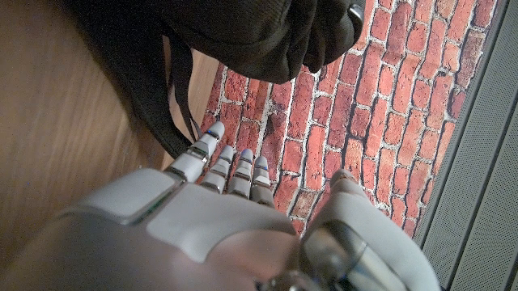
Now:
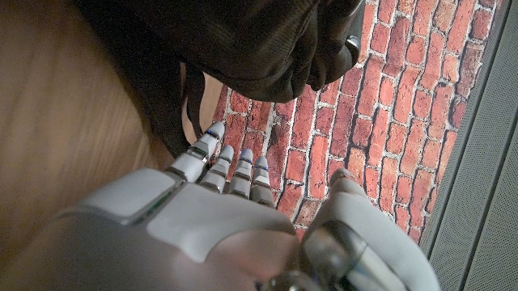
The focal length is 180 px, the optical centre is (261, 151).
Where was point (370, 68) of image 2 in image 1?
[369, 55]
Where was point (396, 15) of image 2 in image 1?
[398, 0]
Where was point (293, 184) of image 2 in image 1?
[289, 175]
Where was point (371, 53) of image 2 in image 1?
[370, 40]
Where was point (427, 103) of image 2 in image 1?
[427, 93]
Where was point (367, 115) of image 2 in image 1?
[365, 105]
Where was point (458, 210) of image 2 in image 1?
[452, 202]
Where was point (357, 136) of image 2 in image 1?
[355, 126]
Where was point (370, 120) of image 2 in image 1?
[368, 109]
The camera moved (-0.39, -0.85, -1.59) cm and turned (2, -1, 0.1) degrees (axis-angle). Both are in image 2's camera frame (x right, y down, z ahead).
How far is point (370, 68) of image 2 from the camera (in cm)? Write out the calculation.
In image 1: (369, 55)
Lens distortion: small, but non-square pixels can throw off triangulation
Depth by eye ~ 59.1 cm
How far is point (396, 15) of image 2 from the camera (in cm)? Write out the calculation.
In image 1: (398, 0)
Lens distortion: small, but non-square pixels can throw off triangulation
Depth by eye ~ 59.7 cm
